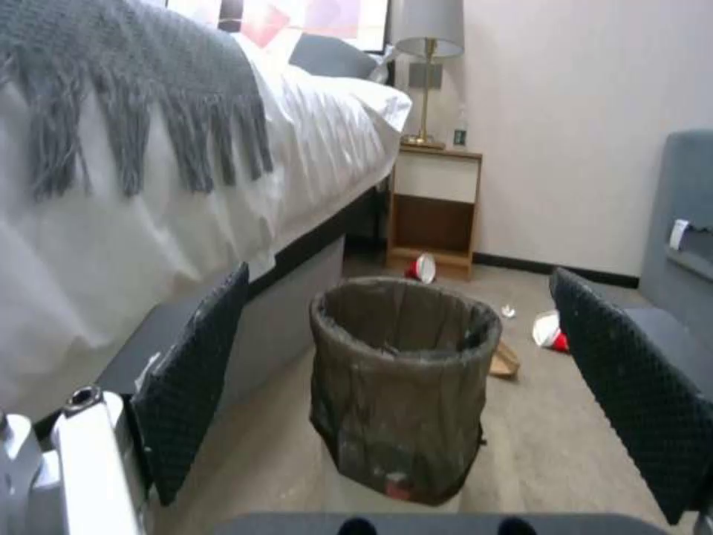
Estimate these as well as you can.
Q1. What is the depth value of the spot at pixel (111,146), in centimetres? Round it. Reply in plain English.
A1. The range from the camera to the spot at pixel (111,146) is 33 centimetres.

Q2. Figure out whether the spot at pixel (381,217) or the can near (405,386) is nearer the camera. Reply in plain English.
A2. Looking at the can near (405,386) and the spot at pixel (381,217), the camera sits closer to the can near (405,386).

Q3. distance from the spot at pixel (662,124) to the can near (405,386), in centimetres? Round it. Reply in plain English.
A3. A straight line from the spot at pixel (662,124) to the can near (405,386) would be 180 centimetres long.

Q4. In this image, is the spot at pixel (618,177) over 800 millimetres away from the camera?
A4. yep

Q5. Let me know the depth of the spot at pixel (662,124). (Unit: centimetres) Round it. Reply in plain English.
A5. From the lens, the spot at pixel (662,124) is about 153 centimetres away.

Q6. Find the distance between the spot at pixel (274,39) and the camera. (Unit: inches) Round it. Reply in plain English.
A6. The distance from the camera to the spot at pixel (274,39) is 74 inches.

